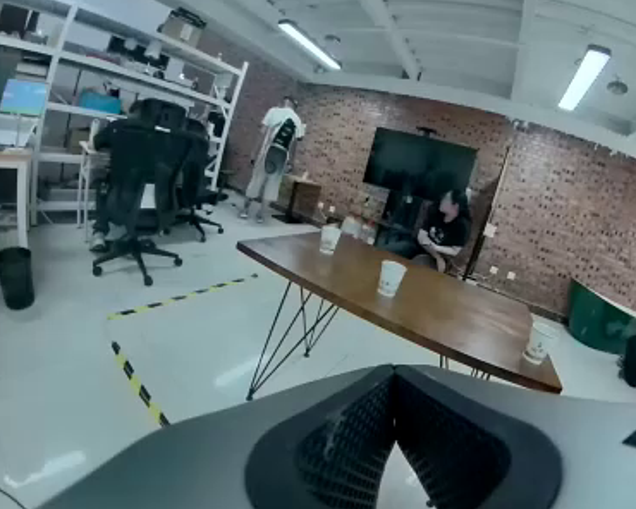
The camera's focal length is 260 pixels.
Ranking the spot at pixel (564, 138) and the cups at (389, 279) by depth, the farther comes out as the spot at pixel (564, 138).
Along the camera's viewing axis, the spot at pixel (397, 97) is three hundred forty-one centimetres out.
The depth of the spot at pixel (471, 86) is two hundred seventy-five centimetres.
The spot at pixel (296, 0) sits two hundred forty centimetres from the camera.
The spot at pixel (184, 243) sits two hundred fifty-three centimetres from the camera.
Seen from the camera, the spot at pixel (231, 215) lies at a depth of three hundred seventy-eight centimetres.
